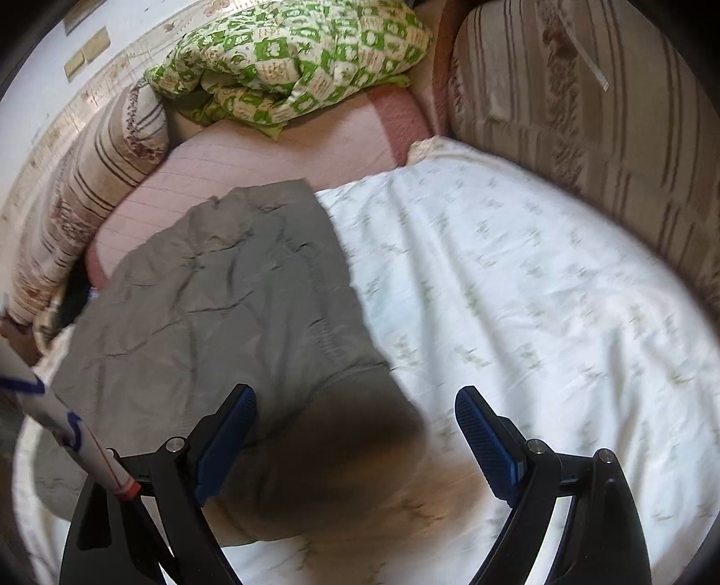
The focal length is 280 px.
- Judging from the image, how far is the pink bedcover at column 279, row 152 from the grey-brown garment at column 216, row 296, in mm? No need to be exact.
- Estimated: 346 mm.
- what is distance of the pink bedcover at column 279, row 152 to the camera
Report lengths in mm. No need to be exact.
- Its depth is about 399 mm.
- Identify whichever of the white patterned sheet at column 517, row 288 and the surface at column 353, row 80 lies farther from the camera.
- I think the surface at column 353, row 80.
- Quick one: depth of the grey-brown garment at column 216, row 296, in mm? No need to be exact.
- Somewhere near 165 mm.
